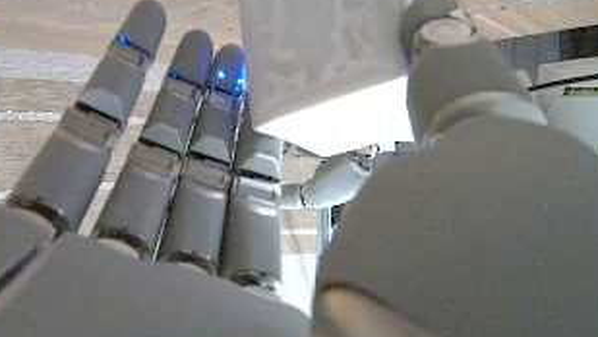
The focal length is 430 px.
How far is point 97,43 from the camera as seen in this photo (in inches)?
23.16

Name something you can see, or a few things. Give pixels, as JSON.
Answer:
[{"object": "box", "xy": [324, 18]}]

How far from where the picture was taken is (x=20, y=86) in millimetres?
571

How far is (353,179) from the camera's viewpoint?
41.0 cm

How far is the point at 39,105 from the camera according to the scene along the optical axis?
1.951ft

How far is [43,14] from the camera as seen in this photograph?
16.89 inches
